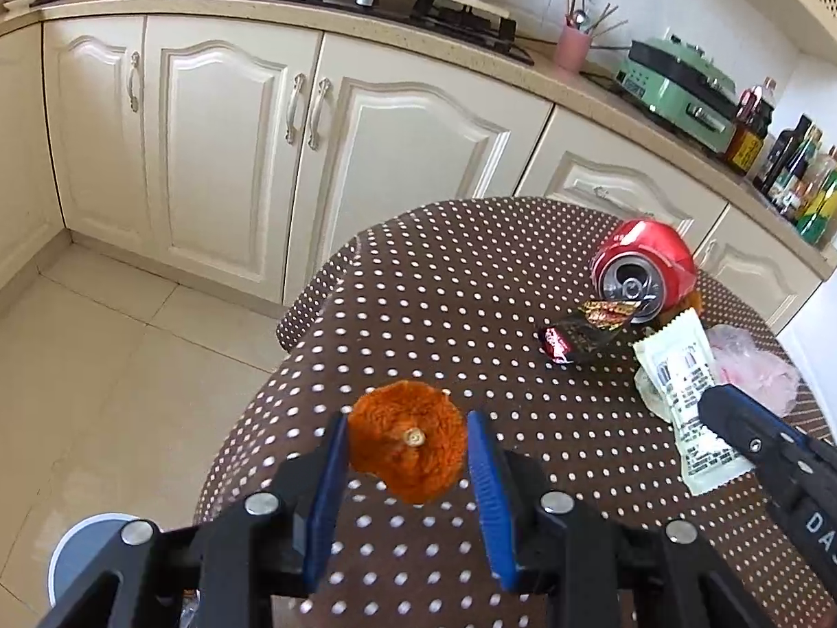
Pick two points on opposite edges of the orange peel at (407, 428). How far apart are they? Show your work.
True size: about 3.7 cm
Edges: (407, 379), (407, 503)
Apparent size = 503 - 379 = 124 px
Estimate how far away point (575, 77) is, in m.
0.755
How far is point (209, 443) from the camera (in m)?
0.804
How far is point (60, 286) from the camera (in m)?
0.925
